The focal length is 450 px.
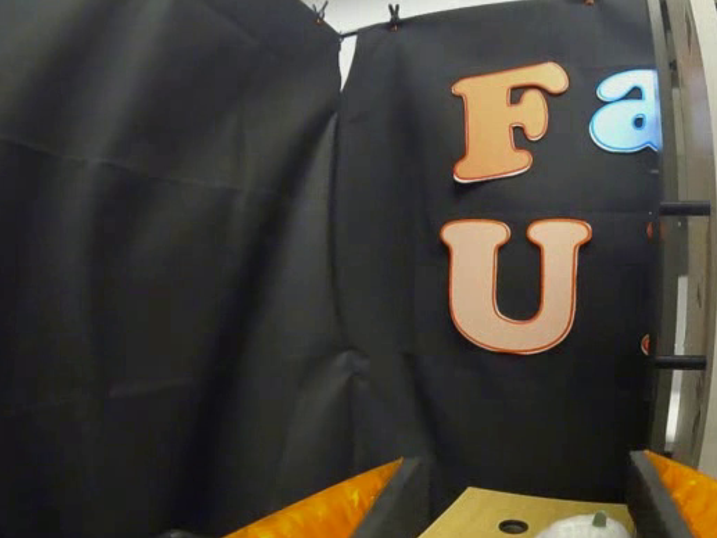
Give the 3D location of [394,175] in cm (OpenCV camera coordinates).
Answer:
(8.8, -28.2, 116.8)

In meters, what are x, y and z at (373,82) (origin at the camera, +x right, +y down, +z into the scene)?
(0.007, -0.622, 1.230)

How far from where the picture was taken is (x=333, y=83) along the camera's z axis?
1294 mm

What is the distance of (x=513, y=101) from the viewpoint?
985 millimetres

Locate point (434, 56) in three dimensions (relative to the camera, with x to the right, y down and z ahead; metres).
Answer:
(0.170, -0.685, 1.126)

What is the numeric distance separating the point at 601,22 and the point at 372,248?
3.024 feet

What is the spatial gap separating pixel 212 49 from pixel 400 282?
827mm

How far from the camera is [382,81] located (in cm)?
121.5

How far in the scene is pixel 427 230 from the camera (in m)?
1.117

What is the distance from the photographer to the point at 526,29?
0.978m

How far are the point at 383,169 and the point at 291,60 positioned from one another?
0.457 meters

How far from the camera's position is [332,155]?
1.269 m

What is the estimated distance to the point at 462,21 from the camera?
3.601 ft

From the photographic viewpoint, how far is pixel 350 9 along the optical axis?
138.6 centimetres

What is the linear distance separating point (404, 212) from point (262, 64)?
59.9 cm

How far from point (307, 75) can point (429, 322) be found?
86.1 cm

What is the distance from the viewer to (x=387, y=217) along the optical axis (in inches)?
46.19

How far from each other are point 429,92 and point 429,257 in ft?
1.686
